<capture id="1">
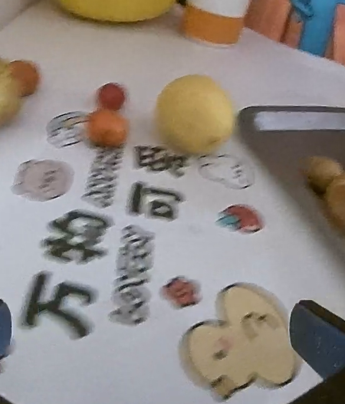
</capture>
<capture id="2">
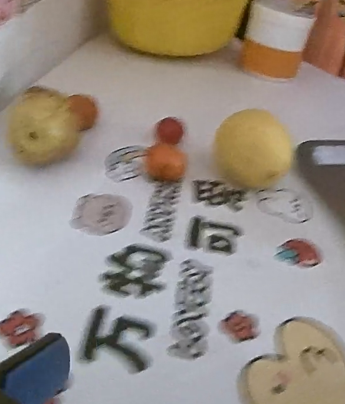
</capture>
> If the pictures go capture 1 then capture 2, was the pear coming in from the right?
no
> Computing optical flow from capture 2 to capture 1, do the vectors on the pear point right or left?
left
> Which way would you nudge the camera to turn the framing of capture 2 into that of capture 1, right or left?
right
